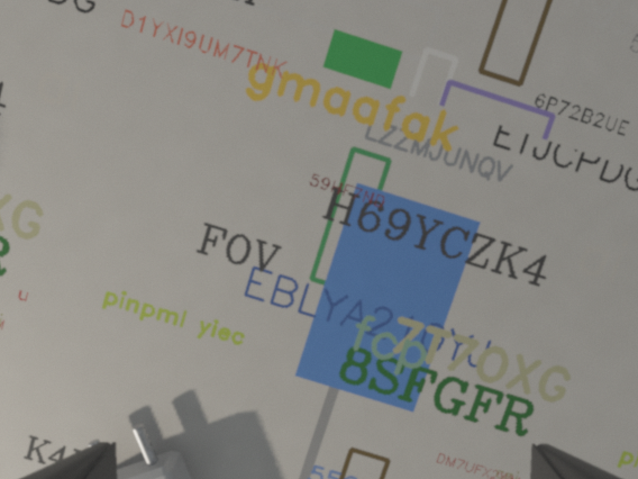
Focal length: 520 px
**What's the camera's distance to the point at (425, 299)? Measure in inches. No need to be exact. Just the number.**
8

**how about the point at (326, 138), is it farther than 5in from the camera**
Yes

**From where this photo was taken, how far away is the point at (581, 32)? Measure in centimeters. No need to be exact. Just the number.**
19

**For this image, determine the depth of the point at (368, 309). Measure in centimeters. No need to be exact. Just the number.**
21

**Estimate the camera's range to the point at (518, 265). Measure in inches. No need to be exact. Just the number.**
8

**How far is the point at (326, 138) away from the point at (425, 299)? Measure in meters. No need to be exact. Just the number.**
0.07

